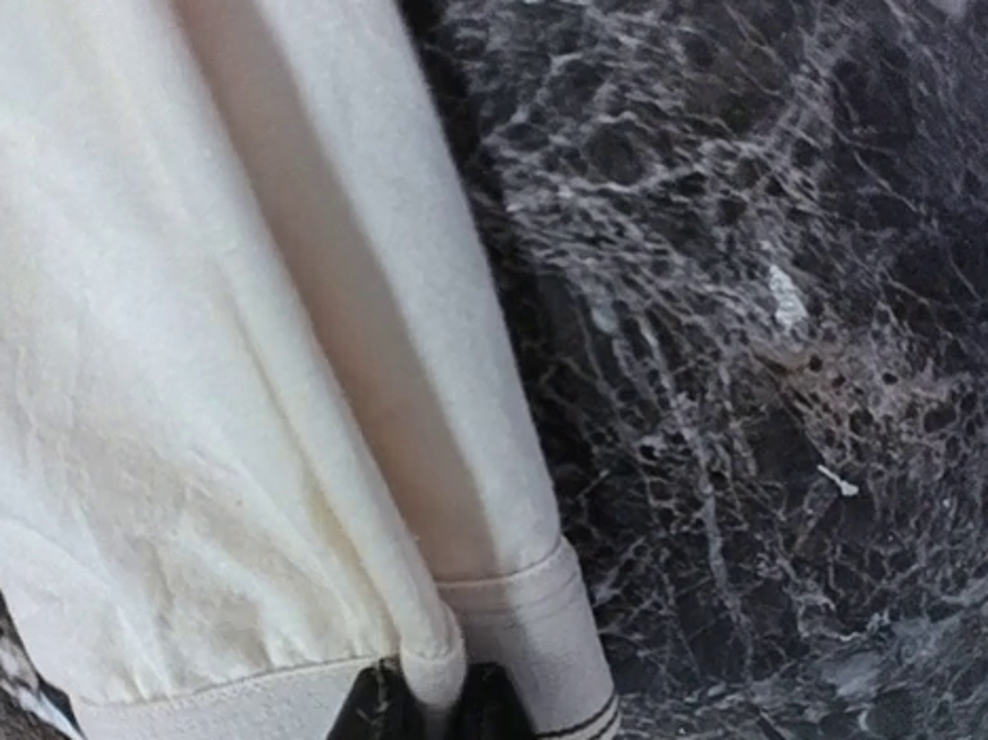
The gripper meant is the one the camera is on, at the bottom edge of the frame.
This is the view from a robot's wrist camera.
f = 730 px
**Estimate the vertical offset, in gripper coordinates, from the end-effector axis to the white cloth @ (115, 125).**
Up by 7.8cm.

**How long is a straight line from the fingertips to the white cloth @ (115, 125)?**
About 9.2cm.

